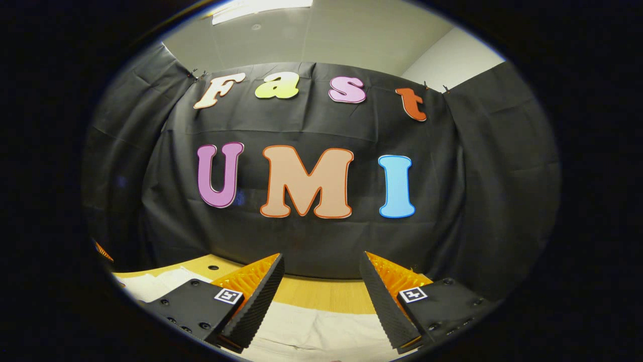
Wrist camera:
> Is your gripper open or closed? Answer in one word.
Open
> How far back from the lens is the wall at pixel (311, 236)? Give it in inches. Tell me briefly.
In this image, the depth of the wall at pixel (311, 236) is roughly 23.9 in.
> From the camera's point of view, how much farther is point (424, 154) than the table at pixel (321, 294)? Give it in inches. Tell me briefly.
Point (424, 154) is farther from the camera than the table at pixel (321, 294) by 8.4 in.
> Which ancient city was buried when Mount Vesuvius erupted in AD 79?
Pompeii
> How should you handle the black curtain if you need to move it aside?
Pinch an edge and pull gently
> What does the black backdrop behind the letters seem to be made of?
Fabric
